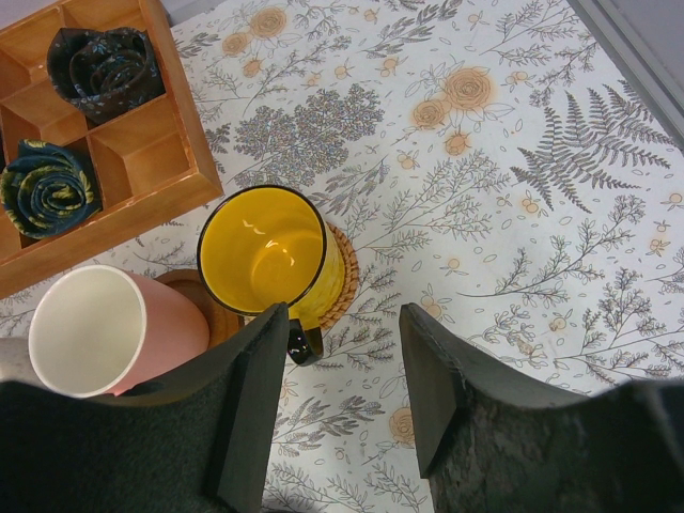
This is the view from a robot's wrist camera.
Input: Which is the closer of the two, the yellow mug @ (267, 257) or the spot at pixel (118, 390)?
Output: The spot at pixel (118, 390).
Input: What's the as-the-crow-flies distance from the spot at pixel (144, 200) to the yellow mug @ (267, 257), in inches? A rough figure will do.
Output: 4 in.
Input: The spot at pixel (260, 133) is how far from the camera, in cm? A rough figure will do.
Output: 40 cm.
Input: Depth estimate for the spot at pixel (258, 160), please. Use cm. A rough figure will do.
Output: 39 cm.
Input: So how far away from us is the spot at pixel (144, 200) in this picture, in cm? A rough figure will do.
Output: 35 cm.
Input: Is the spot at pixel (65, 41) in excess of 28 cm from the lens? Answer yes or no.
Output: Yes.
